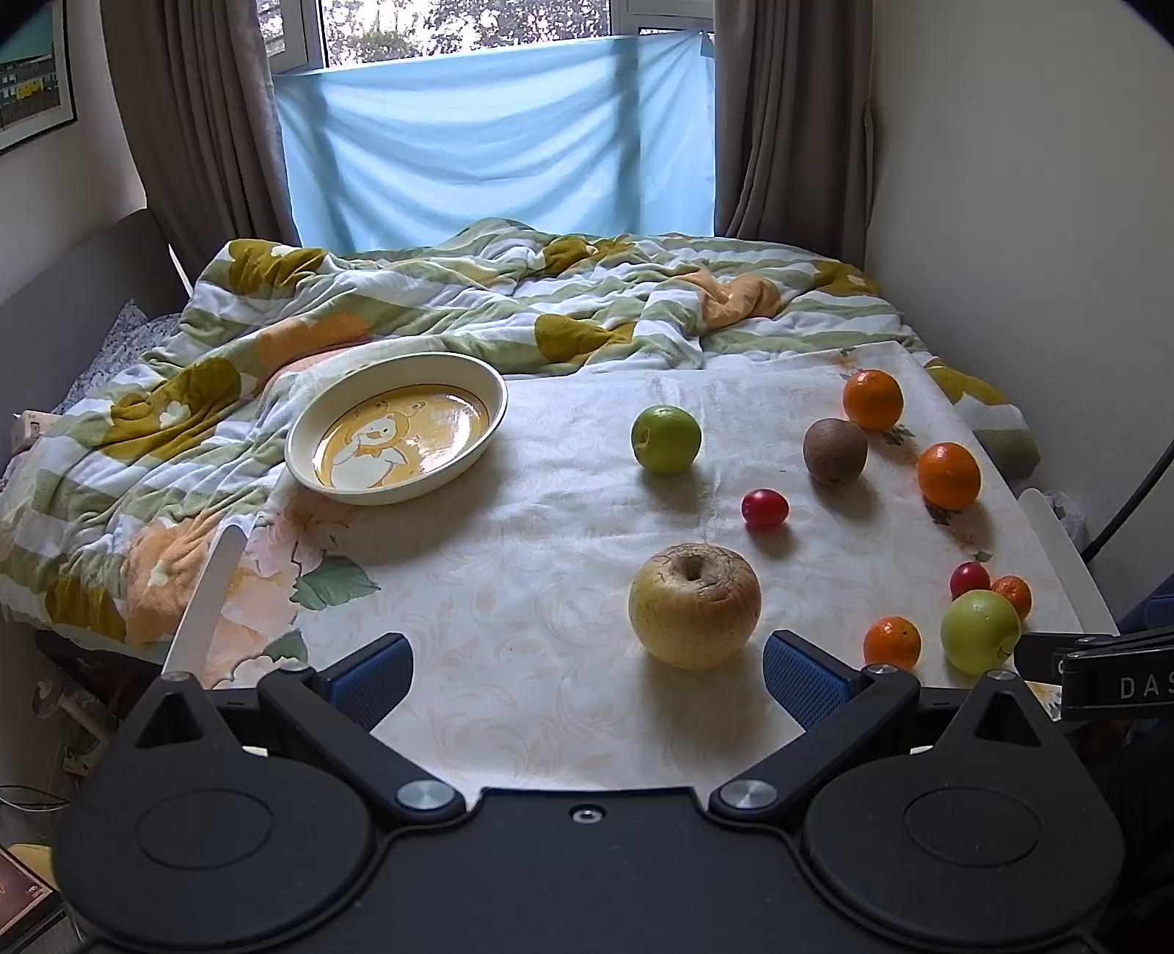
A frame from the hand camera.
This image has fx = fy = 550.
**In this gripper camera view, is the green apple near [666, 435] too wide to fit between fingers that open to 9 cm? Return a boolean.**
False

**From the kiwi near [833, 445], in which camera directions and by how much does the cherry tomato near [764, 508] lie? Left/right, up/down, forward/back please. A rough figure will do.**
6 cm left / 5 cm down / 2 cm back

